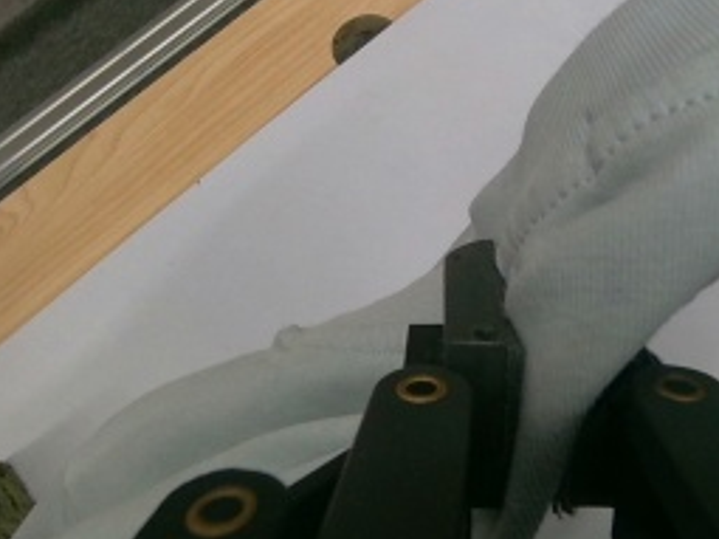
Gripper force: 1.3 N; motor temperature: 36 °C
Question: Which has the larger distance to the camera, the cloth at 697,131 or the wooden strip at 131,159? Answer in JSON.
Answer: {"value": "wooden strip"}

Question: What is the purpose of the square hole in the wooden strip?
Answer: The hole in the wooden strip is round rather than square, and its purpose is not evident from the photo.

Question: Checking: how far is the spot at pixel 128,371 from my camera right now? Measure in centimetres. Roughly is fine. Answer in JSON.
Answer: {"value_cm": 37}

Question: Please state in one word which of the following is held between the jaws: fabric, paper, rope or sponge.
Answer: Fabric

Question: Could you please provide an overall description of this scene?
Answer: A black mechanical gripper is holding a pale, ribbed piece of fabric with visible stitching above a white surface. A strip of light wood with a round hole runs diagonally across the upper left, next to a metallic rail and a dark textured area.

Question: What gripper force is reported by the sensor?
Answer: 1.3 N

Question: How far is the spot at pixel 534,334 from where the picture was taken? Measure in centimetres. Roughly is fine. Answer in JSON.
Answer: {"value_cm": 8}

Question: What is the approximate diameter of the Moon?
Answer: Approximately 3,474 kilometres

